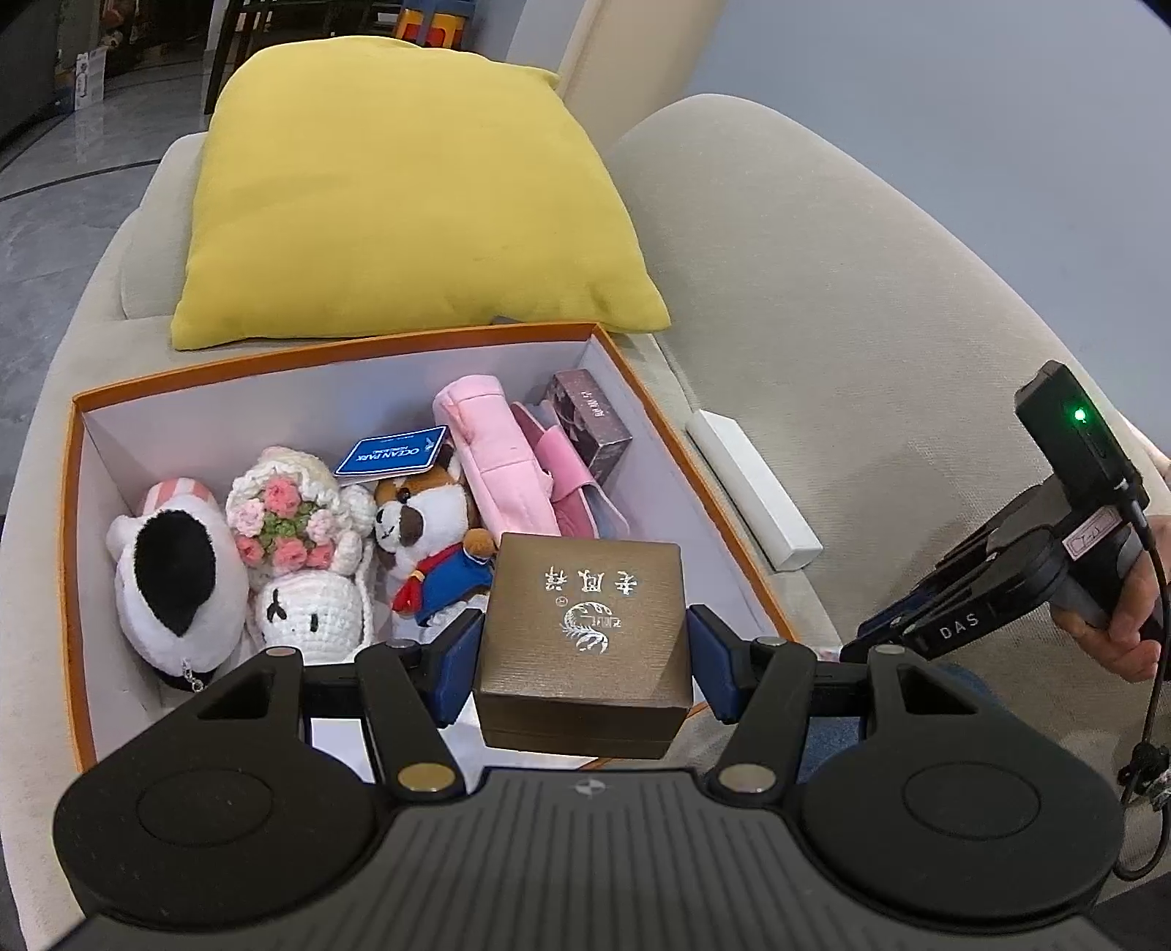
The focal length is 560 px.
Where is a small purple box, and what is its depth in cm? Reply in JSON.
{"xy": [589, 424], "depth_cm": 29.7}
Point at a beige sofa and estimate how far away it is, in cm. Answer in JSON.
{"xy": [841, 292], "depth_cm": 41.6}
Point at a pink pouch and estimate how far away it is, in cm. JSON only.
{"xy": [490, 454], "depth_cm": 27.1}
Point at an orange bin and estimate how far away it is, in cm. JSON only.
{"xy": [644, 453], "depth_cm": 29.7}
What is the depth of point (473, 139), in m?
0.393
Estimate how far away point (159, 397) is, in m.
0.200
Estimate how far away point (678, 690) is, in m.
0.118
